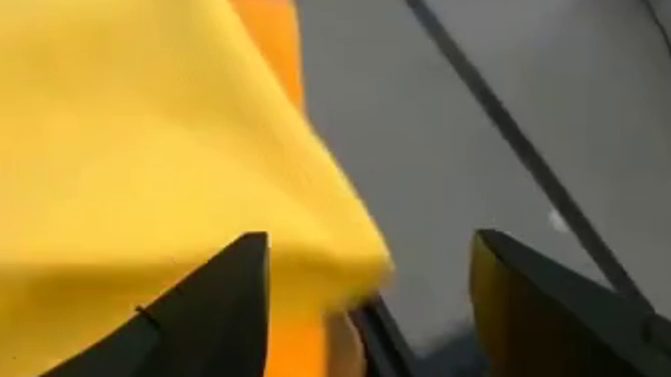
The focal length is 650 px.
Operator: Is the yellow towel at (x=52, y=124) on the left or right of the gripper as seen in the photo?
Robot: left
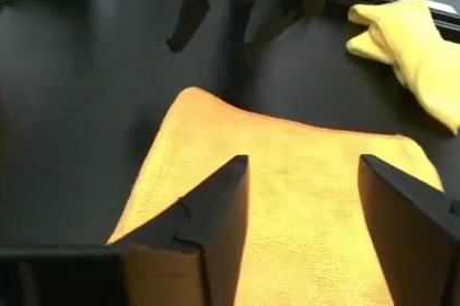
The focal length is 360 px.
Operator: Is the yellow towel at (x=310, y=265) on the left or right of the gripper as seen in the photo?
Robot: right
